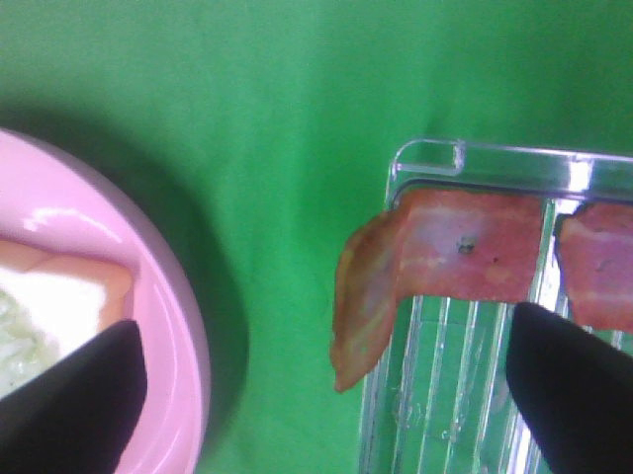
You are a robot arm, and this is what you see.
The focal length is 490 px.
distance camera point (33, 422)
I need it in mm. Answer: 75mm
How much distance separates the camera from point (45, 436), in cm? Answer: 7.8cm
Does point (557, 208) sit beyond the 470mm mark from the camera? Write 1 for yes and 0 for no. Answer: 0
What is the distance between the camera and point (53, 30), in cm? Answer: 20.9cm
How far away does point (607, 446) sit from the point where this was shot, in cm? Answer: 8.1cm
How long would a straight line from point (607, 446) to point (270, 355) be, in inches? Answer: 6.3in
